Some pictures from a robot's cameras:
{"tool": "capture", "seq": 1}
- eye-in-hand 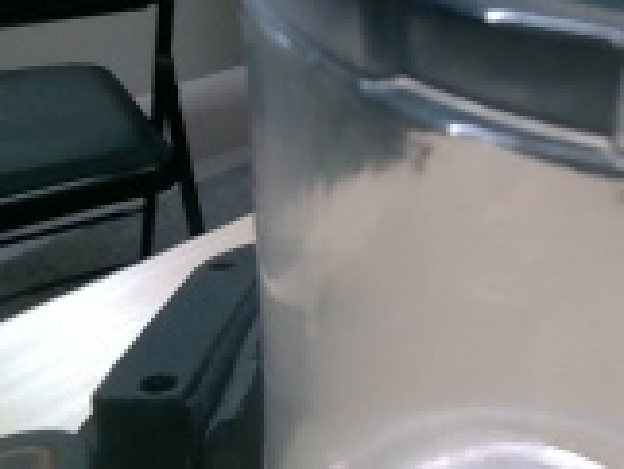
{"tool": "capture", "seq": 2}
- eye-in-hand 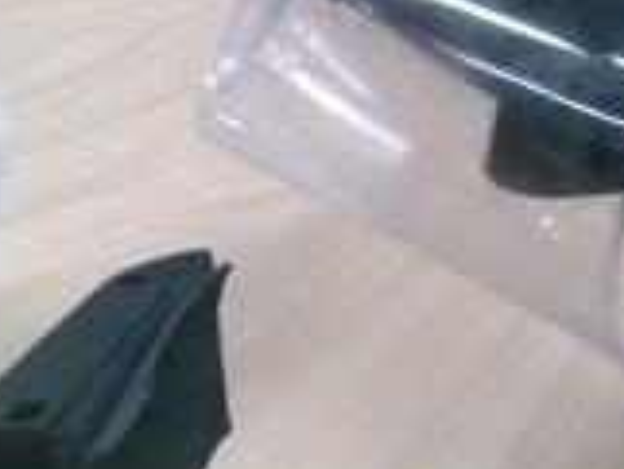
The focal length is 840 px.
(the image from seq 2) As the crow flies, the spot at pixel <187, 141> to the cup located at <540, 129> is 26.9 cm.
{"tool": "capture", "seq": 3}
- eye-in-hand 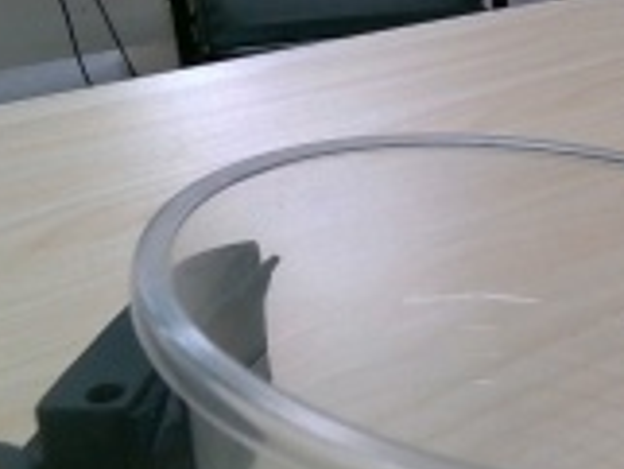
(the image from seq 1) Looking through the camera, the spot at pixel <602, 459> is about 6.0 cm away.
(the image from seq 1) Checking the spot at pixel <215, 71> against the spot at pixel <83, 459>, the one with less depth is the spot at pixel <83, 459>.
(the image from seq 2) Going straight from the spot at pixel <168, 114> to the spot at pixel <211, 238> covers 8.2 cm.
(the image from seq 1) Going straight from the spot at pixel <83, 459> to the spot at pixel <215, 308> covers 2.1 cm.
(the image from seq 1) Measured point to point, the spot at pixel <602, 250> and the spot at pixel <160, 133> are 111.8 cm apart.
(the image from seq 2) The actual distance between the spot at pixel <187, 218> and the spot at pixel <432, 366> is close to 10.9 cm.
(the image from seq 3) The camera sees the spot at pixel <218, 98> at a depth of 36.2 cm.
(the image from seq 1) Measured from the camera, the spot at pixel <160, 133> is 114.2 cm away.
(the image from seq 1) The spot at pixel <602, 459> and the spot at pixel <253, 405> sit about 3.3 cm from each other.
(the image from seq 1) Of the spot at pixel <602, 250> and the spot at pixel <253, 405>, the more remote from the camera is the spot at pixel <253, 405>.
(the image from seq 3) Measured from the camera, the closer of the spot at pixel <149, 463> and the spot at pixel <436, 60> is the spot at pixel <149, 463>.
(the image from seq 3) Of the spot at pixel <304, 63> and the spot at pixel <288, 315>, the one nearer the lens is the spot at pixel <288, 315>.
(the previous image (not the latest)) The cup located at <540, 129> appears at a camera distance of 11.7 cm.
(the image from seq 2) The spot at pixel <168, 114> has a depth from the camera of 38.3 cm.
